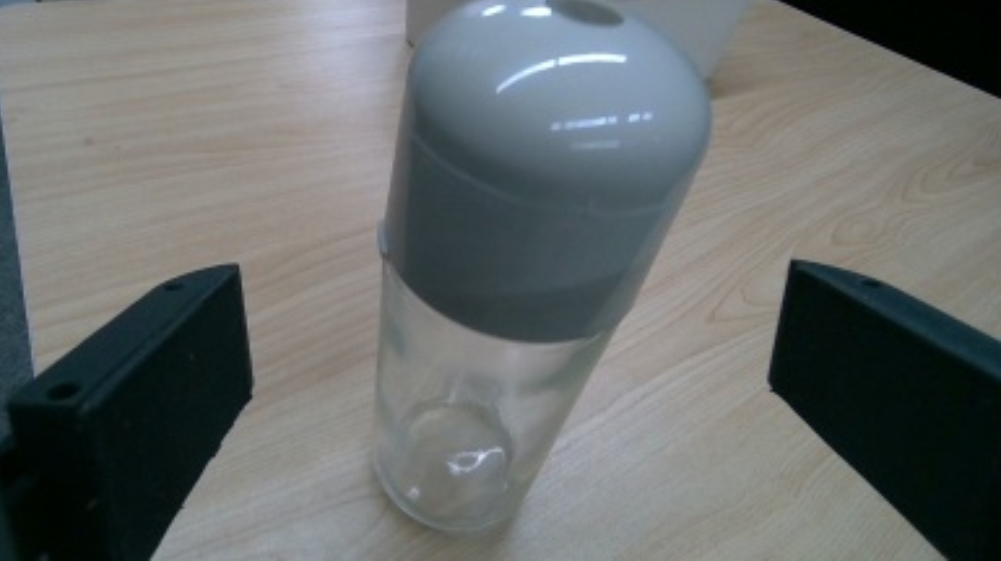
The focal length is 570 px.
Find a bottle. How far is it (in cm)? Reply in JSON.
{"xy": [523, 261], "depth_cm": 10.2}
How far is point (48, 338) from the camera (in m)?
0.229
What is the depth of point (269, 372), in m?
0.232
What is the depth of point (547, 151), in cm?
9.0
